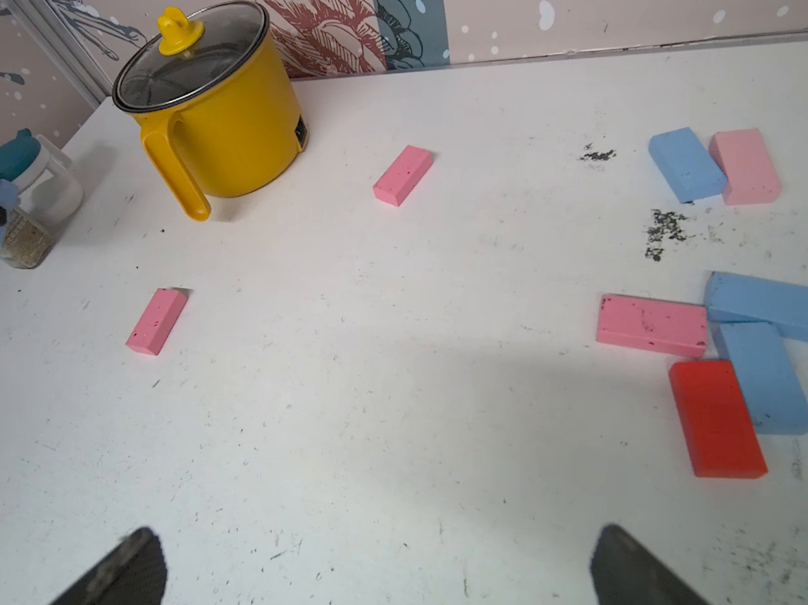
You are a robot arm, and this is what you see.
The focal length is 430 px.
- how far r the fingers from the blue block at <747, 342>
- 277mm from the fingertips.
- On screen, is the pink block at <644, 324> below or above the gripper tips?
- The pink block at <644, 324> appears above the gripper tips in the 2D image.
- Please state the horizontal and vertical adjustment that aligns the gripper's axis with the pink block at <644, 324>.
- It's 172mm to the right and 50mm down in the gripper's frame.
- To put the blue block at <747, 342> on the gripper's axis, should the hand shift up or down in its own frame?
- It's down.
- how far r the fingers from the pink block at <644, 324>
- 257mm from the fingertips.
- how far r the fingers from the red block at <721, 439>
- 240mm from the fingertips.
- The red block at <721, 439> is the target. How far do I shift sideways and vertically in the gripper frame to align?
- In gripper coordinates, pointing the fingers straight at the red block at <721, 439> calls for a shift of 189mm to the right and 82mm down.
